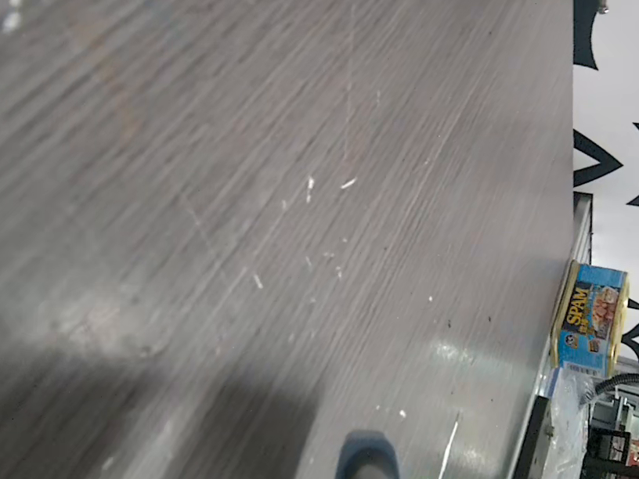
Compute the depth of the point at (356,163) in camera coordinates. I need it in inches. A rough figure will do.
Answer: I'd estimate 6 in.
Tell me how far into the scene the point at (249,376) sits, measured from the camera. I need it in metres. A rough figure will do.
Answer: Estimated at 0.12 m.
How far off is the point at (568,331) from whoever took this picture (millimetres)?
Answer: Roughly 447 mm.
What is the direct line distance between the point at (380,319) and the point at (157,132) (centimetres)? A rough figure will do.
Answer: It comes to 10 cm.
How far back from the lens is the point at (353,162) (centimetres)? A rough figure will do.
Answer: The depth is 15 cm.
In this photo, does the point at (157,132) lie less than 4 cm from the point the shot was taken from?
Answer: no
